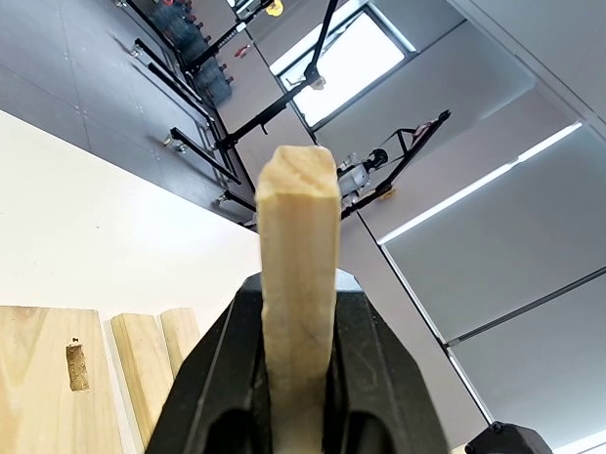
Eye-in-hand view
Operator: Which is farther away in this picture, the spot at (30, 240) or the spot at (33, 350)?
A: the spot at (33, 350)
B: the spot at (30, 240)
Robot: B: the spot at (30, 240)
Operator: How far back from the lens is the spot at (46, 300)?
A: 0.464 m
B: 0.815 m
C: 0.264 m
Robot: C: 0.264 m
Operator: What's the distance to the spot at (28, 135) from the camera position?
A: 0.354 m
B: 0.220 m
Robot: A: 0.354 m
